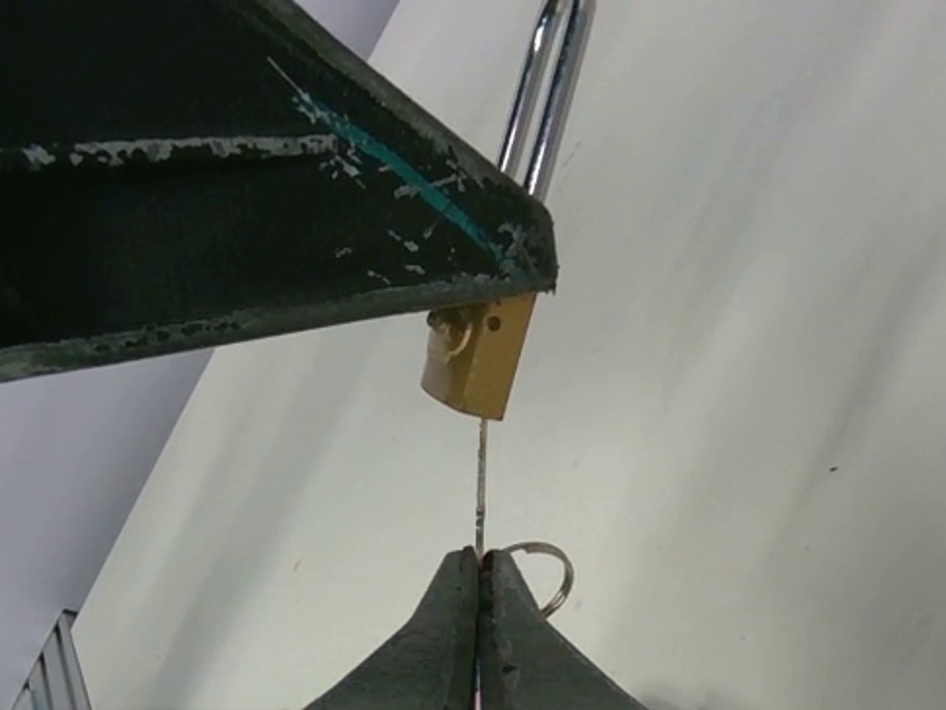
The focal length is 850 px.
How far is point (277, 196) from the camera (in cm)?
11.5
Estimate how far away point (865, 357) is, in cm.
26.3
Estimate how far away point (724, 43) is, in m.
0.365
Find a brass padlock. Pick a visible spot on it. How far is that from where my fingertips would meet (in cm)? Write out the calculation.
Where the fingertips would meet: at (478, 566), depth ≈ 15.0 cm
Brass padlock: at (476, 332), depth ≈ 13.3 cm
Forward = object depth - fingertip depth = 13.3 - 15.0 = -1.7 cm
Right of the fingertips ≈ 0.0 cm
Down from the fingertips ≈ -3.9 cm
Straight-line distance = √(forward² + right² + down²) = √((-1.7)² + 0.0² + (-3.9)²) = 4.3 cm
